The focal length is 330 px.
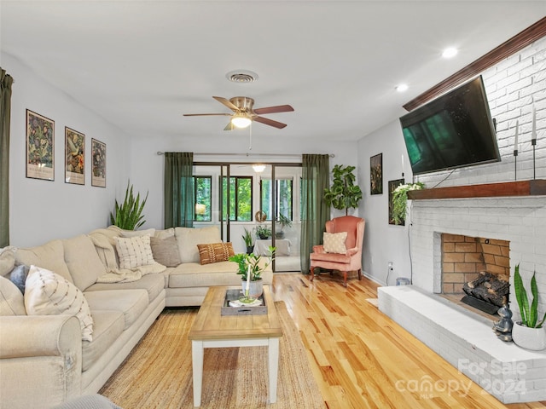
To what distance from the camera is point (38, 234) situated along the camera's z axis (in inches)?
121

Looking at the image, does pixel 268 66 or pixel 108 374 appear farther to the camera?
pixel 268 66

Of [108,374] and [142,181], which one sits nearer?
[108,374]

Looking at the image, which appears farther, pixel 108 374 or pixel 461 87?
pixel 461 87

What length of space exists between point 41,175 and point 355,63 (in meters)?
3.08

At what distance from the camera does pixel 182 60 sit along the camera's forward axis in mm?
2730

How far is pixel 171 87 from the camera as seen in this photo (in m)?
3.36

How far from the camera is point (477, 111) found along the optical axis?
8.60 feet

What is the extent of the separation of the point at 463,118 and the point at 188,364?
308cm

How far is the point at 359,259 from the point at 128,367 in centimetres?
377

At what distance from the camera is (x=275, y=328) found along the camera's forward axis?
2178 mm

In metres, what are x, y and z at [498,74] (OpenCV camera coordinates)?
(1.93, -1.11, 2.79)

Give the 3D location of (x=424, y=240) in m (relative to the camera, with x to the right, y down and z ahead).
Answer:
(1.73, 0.41, 3.73)

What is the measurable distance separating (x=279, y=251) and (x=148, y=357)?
3.76 m

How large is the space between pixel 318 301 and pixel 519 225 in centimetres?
250

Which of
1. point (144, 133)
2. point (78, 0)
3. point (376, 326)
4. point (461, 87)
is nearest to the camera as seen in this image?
point (78, 0)

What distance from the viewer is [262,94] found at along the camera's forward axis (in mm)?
3529

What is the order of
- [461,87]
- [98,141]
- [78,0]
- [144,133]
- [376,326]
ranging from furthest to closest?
[144,133]
[98,141]
[376,326]
[461,87]
[78,0]

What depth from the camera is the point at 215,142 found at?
586 centimetres

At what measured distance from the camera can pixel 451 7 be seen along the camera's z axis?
2.00 meters

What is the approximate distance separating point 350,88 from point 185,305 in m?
3.10

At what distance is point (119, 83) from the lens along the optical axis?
3.25 metres

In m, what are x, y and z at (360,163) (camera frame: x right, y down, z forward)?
(1.62, -0.77, 6.05)
